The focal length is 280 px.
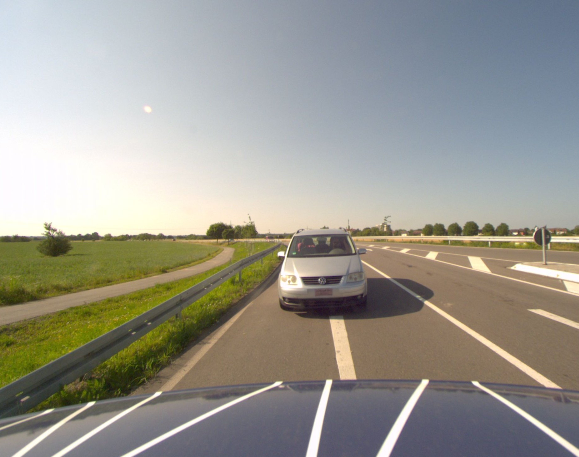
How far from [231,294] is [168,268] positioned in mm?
22711

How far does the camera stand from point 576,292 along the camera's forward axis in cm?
584

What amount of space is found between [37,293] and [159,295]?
4666mm

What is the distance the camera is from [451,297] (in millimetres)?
6260

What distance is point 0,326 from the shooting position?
9.03m

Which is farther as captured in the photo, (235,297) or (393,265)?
(393,265)

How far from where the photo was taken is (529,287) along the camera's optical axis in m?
6.55

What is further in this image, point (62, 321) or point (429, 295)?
point (62, 321)

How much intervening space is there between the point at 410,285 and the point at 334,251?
2.81 metres

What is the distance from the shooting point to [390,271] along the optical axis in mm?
10615

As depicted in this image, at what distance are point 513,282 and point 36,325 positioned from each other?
13.4 metres

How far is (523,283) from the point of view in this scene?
23.6ft

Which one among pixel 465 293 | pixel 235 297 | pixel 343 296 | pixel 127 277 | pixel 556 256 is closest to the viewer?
pixel 343 296

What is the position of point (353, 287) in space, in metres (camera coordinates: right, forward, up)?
(1.23, 5.13, -1.09)

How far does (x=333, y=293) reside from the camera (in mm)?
4990

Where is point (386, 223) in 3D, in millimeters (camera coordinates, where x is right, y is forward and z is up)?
(16124, 44267, 830)

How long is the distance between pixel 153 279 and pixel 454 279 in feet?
63.3

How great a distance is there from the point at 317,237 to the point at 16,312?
11034 millimetres

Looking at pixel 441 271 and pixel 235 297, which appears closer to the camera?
pixel 235 297

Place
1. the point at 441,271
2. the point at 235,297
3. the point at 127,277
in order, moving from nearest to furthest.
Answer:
the point at 235,297 → the point at 441,271 → the point at 127,277

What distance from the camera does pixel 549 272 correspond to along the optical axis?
7811 mm

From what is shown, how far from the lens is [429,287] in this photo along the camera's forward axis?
293 inches

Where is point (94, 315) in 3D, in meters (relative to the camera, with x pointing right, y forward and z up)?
(-5.87, 9.68, -2.71)
